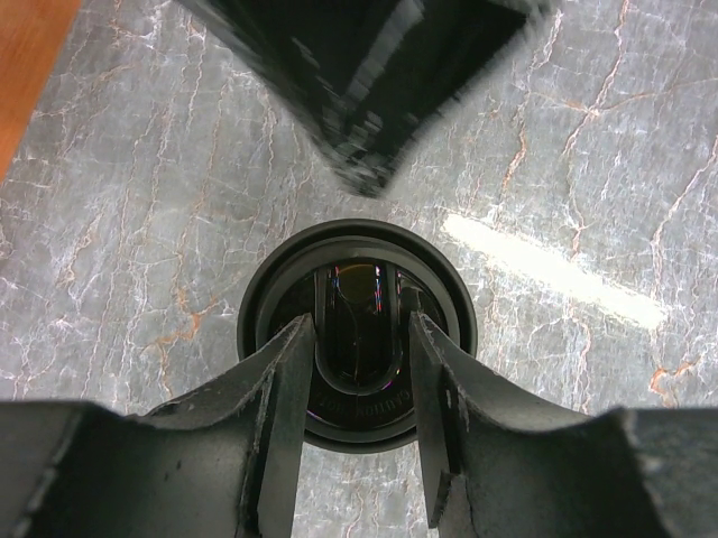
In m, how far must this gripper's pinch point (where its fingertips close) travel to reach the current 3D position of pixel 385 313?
0.010

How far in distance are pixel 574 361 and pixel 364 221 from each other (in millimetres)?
166

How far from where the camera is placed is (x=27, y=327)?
0.265 m

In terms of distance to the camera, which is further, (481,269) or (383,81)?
(481,269)

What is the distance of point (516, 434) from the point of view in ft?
0.147

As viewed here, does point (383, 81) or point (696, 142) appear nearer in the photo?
point (383, 81)

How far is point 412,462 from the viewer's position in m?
0.254

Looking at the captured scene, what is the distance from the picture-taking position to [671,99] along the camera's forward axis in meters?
0.256

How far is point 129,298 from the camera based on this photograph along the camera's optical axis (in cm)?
26.3

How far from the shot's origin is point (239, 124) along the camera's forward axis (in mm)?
265

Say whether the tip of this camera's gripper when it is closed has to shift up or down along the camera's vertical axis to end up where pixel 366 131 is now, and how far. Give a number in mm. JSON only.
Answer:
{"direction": "up", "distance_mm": 55}

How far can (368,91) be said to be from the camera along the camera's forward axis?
0.102m

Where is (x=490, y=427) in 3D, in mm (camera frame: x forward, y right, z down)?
(60, 17, 22)

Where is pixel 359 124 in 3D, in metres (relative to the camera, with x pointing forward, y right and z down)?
(0.112, -0.002, -0.037)

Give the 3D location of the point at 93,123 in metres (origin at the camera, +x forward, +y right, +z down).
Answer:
(0.268, -0.168, -0.091)

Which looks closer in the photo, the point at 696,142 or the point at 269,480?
the point at 269,480

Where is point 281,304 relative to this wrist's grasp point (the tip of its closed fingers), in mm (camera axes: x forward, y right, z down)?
(4, -28, -7)

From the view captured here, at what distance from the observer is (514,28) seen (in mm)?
81

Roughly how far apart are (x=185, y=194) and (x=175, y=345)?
9.1cm

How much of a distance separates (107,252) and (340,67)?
0.753 ft

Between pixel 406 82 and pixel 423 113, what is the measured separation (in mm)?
11

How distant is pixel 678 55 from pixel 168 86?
0.305m

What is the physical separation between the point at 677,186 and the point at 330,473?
0.263m

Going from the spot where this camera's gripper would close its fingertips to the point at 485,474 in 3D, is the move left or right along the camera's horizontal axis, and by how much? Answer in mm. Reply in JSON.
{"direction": "right", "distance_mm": 17}

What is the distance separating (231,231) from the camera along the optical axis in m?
0.263
